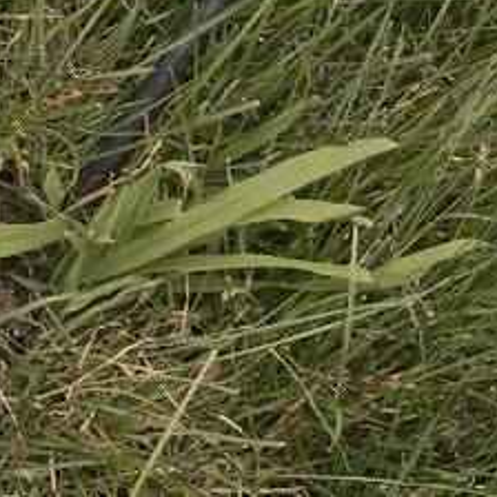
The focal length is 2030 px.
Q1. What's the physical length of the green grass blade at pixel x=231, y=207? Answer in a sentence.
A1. At full length, the green grass blade at pixel x=231, y=207 measures close to 10.4 centimeters.

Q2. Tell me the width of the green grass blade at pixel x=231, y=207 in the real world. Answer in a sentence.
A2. The green grass blade at pixel x=231, y=207 is approximately 1.0 centimeters in width.

